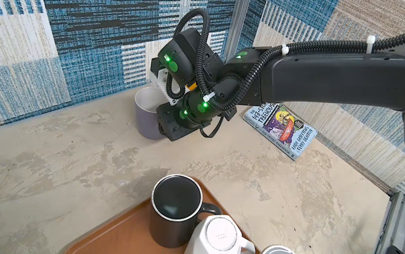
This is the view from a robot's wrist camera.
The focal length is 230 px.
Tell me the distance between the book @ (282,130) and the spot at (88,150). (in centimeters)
49.4 centimeters
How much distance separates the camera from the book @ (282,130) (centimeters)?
64.3 centimeters
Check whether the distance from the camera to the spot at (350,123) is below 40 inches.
Yes
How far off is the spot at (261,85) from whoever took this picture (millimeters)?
297 millimeters
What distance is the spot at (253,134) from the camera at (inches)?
25.4 inches
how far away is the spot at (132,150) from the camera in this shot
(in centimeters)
53.4 centimeters
